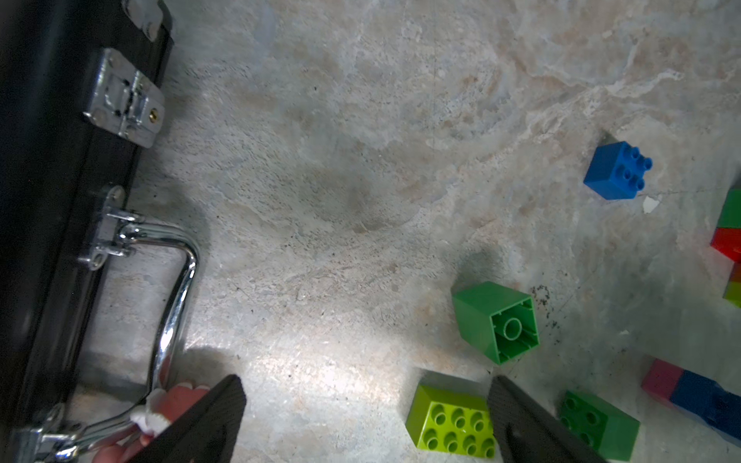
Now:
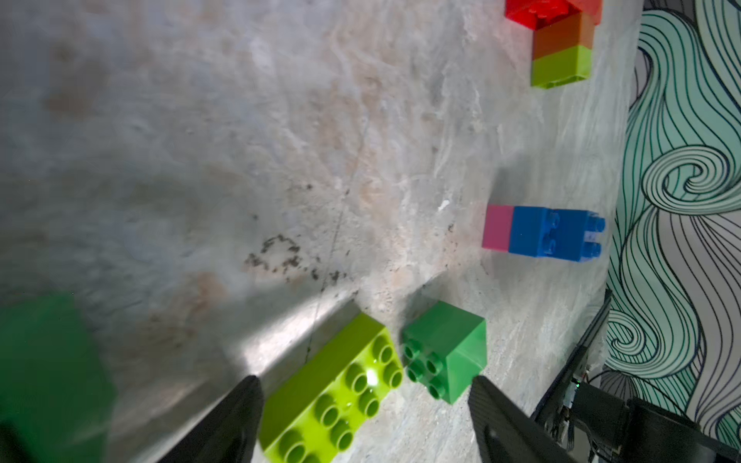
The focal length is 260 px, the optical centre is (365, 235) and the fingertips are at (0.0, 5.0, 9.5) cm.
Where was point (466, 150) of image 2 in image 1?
[652, 309]
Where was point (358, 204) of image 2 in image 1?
[580, 297]
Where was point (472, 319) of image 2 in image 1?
[626, 415]
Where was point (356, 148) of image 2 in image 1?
[592, 270]
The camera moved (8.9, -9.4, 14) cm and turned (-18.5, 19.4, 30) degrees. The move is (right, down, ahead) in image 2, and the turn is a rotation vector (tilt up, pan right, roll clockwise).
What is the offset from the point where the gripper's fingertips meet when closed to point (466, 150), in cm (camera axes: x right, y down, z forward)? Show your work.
Same point in image 1: (652, 309)
Lens distortion: small, but non-square pixels can throw off triangulation
Depth by eye ≈ 17.2 cm
Right of the camera ≈ 6.6 cm
Down from the camera ≈ -5.3 cm
From the fingertips = (right, down, depth) - fingertips = (6.6, -5.3, 17.2) - (0.0, 5.0, 9.5) = (6.6, -10.3, 7.7) cm
Between the fingers? no
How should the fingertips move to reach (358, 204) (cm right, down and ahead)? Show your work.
Same point in image 1: (580, 297)
Lens distortion: small
With the camera's turn undone = (580, 297) rotated by (18.5, -19.4, -30) degrees = (450, 134)
Shift in x = 450 - 358 = 92 px
Pixels from centre = 450 - 365 = 85 px
Depth = (focal length * move right - pixels from centre * move ahead) / shift = (260 * 8.9 - 85 * 14) / 92 = (2314 - 1190) / 92 = 1124 / 92 = 12.2 cm
Right of the camera = (x - centre x) * depth / focal length = (358 - 365) * 12.2 / 260 = -0.3 cm
Down from the camera = (y - centre y) * depth / focal length = (204 - 235) * 12.2 / 260 = -1.5 cm
From the fingertips = (right, down, depth) - fingertips = (-0.3, -1.5, 12.2) - (0.0, 5.0, 9.5) = (-0.3, -6.5, 2.7) cm
Between the fingers? no
